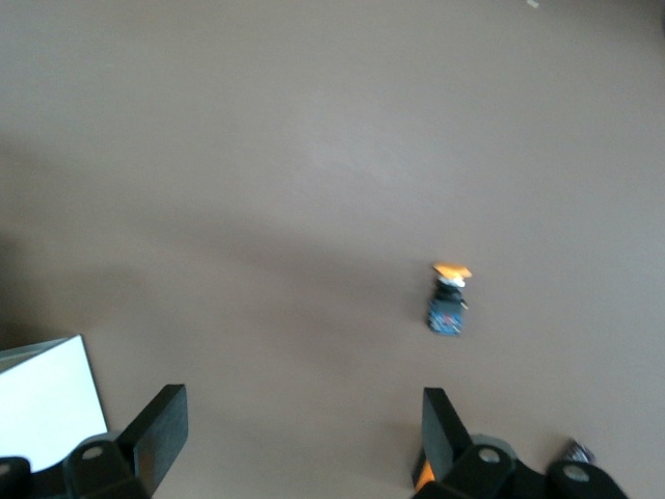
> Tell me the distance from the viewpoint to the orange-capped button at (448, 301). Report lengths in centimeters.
46.4
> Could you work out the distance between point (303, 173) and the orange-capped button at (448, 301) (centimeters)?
22.5
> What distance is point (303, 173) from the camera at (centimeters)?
47.1
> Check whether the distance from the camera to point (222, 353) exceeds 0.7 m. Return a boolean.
False
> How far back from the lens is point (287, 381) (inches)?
20.0
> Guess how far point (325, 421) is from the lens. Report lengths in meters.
0.515
